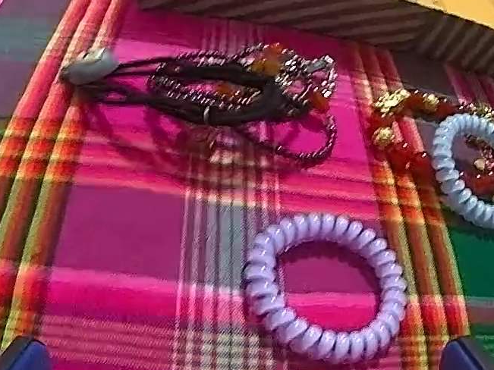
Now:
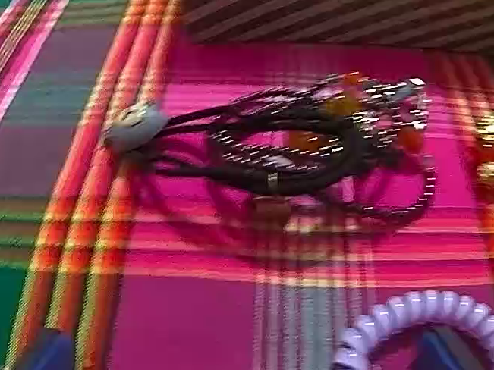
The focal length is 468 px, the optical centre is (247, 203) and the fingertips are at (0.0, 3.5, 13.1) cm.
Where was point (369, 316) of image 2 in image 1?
[277, 226]
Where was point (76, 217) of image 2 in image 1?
[33, 135]
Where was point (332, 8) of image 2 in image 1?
out of view
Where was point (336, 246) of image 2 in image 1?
[250, 176]
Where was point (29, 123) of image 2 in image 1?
out of view
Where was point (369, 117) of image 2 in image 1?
[286, 81]
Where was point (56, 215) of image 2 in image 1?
[16, 132]
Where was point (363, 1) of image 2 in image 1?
out of view
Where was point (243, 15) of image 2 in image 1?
out of view
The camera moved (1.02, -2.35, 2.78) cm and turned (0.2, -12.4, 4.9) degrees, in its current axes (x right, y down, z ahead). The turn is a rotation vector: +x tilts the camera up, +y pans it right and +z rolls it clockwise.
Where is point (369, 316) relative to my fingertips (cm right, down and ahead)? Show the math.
Match in image 1: (277, 226)
Lens distortion: small
Without the rotation = (277, 226) rotated by (-0.2, 12.4, -4.9) degrees = (384, 221)
Disparity in y = 221 − 316 = -95 px
Pixels from centre = 221 − 203 = 18 px
Depth = (focal length × move down − pixels from centre × move ahead) / disparity = (468 × (-2.35) − 18 × 2.78) / (-95) = (-1099.8 − 50.04) / (-95) = -1149.84 / (-95) = 12.1 cm
Right of the camera ≈ 3.3 cm
Down from the camera ≈ 3.1 cm
From the fingertips = (right, down, depth) − fingertips = (3.3, 3.1, 12.1) − (0.0, 3.5, 13.1) = (3.3, -0.4, -1.0) cm
Would the fingertips close on that exact spot? maybe
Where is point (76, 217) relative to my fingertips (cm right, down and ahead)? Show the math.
Match in image 1: (33, 135)
Lens distortion: too large to triangulate
Estimated depth ≈ 14.2 cm
Right of the camera ≈ -5.5 cm
Down from the camera ≈ 0.5 cm
From the fingertips = (right, down, depth) − fingertips = (-5.5, 0.5, 14.2) − (0.0, 3.5, 13.1) = (-5.5, -3.0, 1.1) cm
Would the fingertips close on that exact spot? no
